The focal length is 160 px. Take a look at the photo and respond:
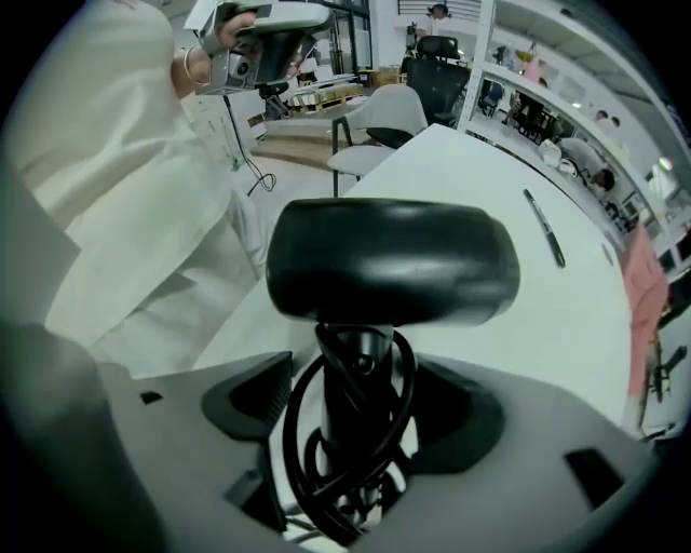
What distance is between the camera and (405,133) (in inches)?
32.82

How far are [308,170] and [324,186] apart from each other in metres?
0.401

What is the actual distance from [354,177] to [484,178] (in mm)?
1500

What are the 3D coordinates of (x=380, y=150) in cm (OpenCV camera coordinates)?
(20.3, -73.4, 83.3)

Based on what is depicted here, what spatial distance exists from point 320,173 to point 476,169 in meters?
1.708

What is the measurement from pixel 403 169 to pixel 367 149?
0.925 metres

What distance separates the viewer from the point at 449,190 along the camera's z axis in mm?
149

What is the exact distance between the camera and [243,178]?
5.628ft

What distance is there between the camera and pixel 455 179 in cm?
15.7

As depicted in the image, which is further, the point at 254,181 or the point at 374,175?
the point at 254,181

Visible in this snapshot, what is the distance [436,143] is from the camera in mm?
207

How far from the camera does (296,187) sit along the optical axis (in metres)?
1.507

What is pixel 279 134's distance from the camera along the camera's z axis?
191.4cm

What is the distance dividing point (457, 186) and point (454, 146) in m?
0.140

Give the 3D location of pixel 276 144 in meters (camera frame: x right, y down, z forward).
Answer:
(-1.020, -1.868, 1.890)

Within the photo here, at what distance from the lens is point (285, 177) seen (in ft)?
5.280

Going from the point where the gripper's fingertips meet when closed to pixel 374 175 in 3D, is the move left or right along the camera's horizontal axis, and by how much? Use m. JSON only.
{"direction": "right", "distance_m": 0.038}

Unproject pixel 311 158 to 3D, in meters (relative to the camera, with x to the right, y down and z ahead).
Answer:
(-0.387, -1.244, 1.534)

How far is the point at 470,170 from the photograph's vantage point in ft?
0.548

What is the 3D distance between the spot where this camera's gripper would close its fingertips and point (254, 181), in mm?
2202

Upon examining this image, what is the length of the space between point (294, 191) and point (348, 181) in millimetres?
546
